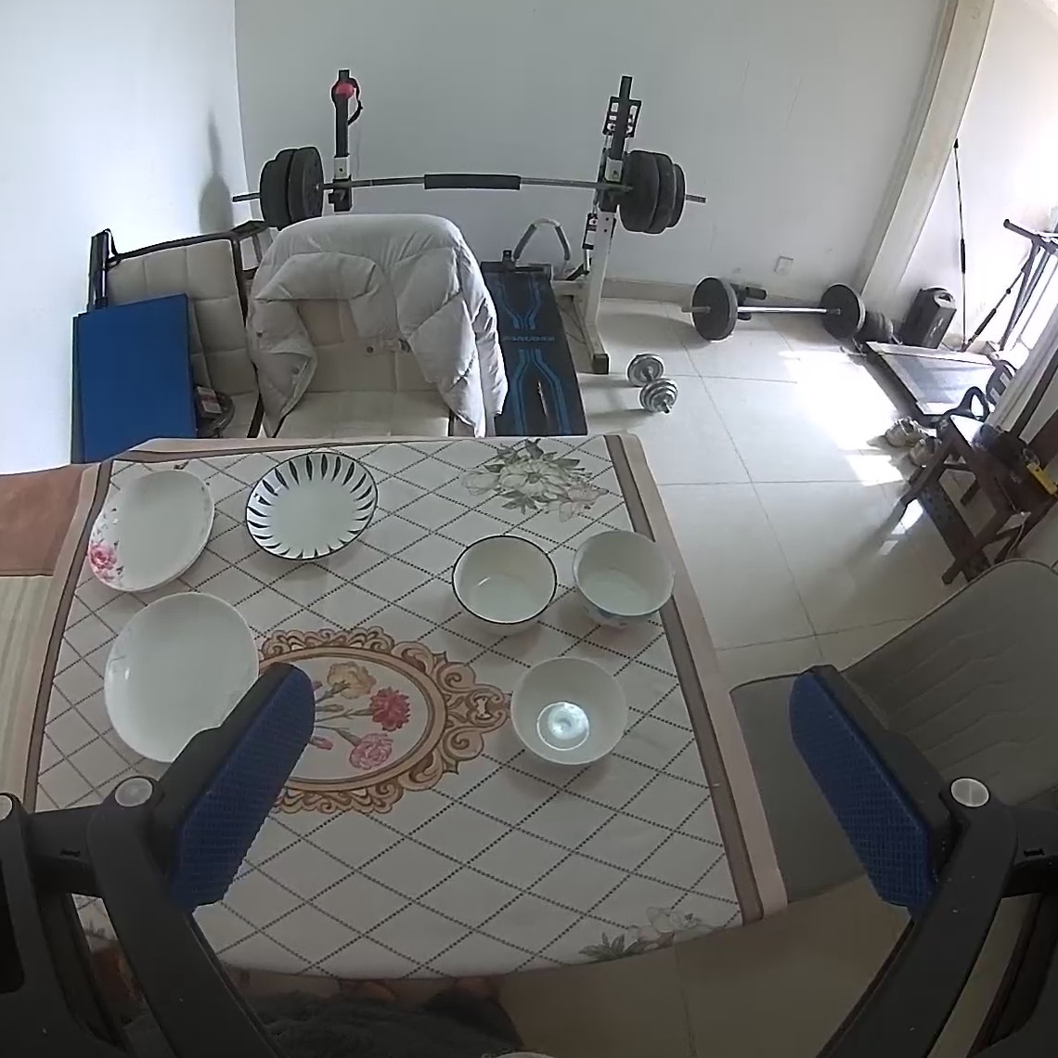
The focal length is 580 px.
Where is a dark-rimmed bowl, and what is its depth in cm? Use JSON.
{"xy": [504, 584], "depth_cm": 68.8}
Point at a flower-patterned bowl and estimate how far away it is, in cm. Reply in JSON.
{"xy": [625, 576], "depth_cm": 71.5}
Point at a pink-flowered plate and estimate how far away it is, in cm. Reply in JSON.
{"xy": [151, 528], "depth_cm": 67.2}
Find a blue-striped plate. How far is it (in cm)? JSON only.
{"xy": [312, 505], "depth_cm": 73.3}
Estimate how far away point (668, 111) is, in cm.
189.6
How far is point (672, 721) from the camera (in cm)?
59.3
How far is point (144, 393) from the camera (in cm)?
105.0
